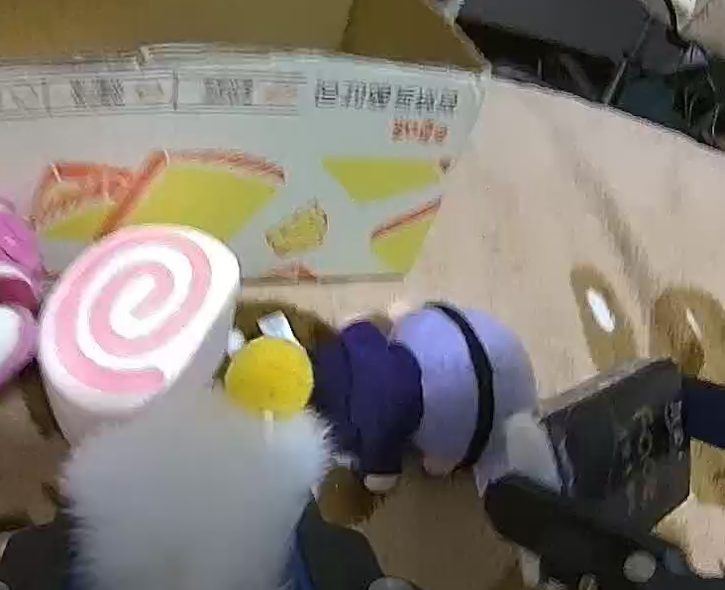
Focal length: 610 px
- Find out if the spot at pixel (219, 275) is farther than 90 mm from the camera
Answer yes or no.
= Yes.
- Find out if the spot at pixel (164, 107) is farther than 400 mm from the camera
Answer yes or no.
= No.
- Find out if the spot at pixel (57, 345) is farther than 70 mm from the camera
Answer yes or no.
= Yes.
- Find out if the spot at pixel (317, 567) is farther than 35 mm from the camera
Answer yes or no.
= Yes.
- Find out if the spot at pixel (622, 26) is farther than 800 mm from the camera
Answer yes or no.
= Yes.
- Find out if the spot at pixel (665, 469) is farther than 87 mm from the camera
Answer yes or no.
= Yes.
